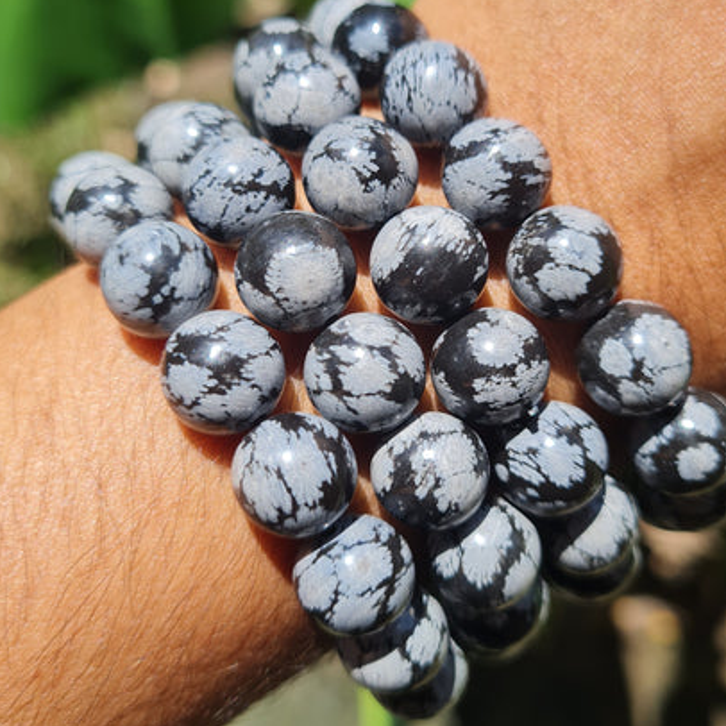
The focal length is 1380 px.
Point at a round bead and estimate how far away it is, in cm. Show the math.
Position in the image: (222, 372)
Edge pixels: (161, 362), (283, 381)
Size in pixels = √((283 − 161)² + (381 − 362)²) = 123 px
Physical size ≈ 1.4 cm
Depth = focal length × physical size ÷ size in pixels = 1380 × 1.4 ÷ 123 = 15.7 cm
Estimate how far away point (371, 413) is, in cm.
15.1
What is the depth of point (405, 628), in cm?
15.6
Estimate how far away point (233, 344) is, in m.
0.151
